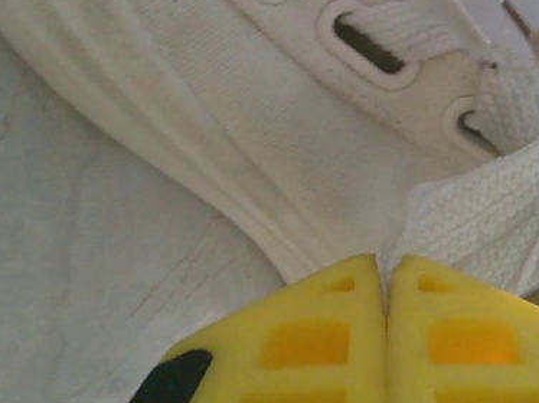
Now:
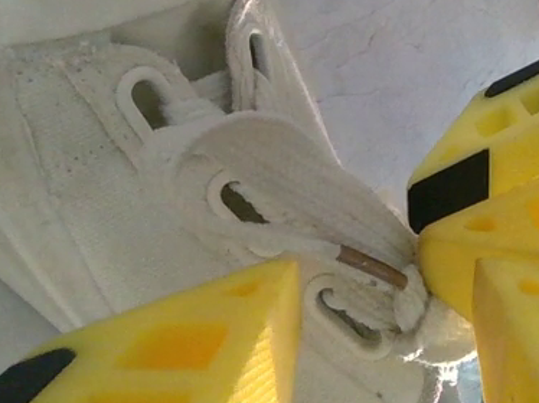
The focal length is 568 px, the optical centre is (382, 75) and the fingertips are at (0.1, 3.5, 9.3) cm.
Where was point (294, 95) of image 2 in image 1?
out of view
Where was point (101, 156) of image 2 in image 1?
out of view
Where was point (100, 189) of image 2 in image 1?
[206, 32]
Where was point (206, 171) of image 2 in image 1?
[313, 5]
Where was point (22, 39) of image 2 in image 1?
out of view
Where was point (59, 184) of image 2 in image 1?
[164, 31]
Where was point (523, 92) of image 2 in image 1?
out of view
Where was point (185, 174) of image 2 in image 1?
[291, 10]
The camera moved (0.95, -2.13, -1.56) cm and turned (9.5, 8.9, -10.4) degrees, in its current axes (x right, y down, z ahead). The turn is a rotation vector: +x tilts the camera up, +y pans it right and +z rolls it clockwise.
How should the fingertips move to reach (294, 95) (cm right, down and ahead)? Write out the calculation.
Match in image 1: out of view, so can't triangulate
Estimated depth ≈ 16.5 cm
Right of the camera = (x - centre x) · depth / focal length = (294 - 382) · 16.5 / 568 = -2.6 cm
Down from the camera = (y - centre y) · depth / focal length = (95 - 75) · 16.5 / 568 = 0.6 cm
Offset = (right, down, depth) - fingertips = (-2.6, 0.6, 16.5) - (0.1, 3.5, 9.3) = (-2.7, -2.9, 7.2) cm
Is that point where the fingertips would close? no
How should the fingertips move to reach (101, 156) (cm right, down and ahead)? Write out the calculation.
Match in image 1: out of view, so can't triangulate
Estimated depth ≈ 11.4 cm
Right of the camera = (x - centre x) · depth / focal length = (101 - 382) · 11.4 / 568 = -5.6 cm
Down from the camera = (y - centre y) · depth / focal length = (156 - 75) · 11.4 / 568 = 1.6 cm
Offset = (right, down, depth) - fingertips = (-5.6, 1.6, 11.4) - (0.1, 3.5, 9.3) = (-5.7, -1.9, 2.1) cm
Is that point where the fingertips would close? no
